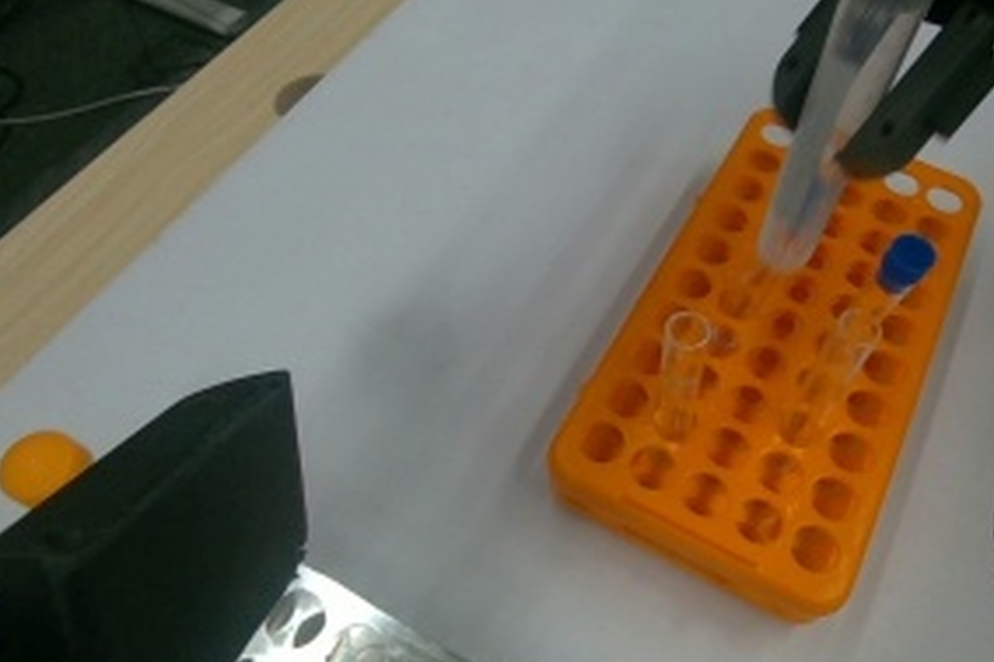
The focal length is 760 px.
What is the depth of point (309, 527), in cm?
33.0
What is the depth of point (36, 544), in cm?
5.6
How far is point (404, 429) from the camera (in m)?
0.36
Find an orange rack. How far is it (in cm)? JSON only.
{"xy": [754, 506], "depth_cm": 29.5}
